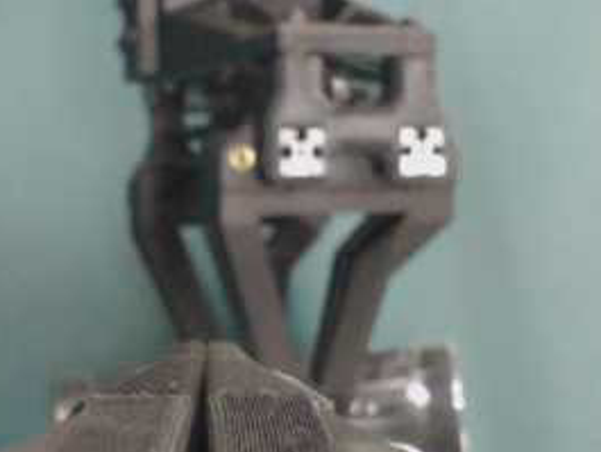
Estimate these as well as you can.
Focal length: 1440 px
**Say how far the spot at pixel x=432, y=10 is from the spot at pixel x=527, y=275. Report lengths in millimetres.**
137 millimetres

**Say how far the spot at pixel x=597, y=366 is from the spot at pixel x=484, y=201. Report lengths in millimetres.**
73 millimetres

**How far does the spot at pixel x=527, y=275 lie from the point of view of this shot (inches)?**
17.3 inches

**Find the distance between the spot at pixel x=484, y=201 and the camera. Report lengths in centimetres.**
46.2 centimetres

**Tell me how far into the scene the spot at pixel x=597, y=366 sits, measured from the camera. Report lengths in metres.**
0.414 metres

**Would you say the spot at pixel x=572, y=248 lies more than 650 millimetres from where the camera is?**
no

